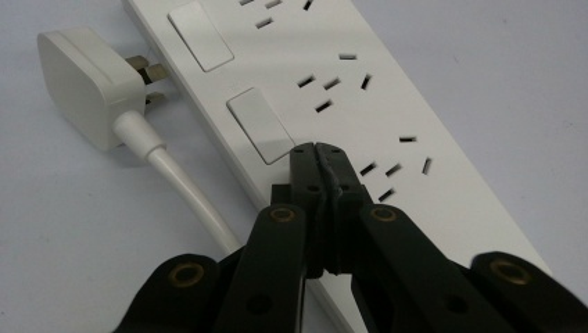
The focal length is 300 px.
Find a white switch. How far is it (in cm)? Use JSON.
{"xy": [189, 17], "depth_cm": 12.2}
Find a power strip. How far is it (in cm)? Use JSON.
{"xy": [289, 75], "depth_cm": 12.5}
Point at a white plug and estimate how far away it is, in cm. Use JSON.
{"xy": [94, 82], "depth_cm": 9.6}
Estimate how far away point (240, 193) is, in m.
0.14
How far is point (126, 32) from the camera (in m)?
0.14
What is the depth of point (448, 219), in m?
0.12
